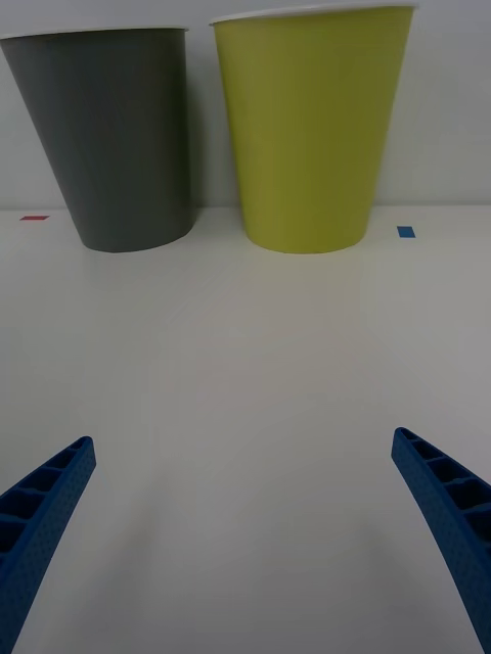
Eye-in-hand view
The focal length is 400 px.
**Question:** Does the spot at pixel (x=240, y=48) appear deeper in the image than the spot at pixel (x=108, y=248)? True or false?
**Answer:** false

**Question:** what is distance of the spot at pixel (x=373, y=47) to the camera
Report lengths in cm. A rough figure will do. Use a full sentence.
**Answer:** The spot at pixel (x=373, y=47) is at a depth of 35 cm.

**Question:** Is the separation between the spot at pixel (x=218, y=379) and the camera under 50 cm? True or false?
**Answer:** true

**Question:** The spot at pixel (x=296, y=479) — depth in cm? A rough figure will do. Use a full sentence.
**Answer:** Seen from the camera, the spot at pixel (x=296, y=479) lies at a depth of 23 cm.

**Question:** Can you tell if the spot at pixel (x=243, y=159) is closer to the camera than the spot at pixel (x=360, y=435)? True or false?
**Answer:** false

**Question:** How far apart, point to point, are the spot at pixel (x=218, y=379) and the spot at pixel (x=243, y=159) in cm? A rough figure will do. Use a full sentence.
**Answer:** The estimated distance from the spot at pixel (x=243, y=159) to the spot at pixel (x=218, y=379) is 27 cm.

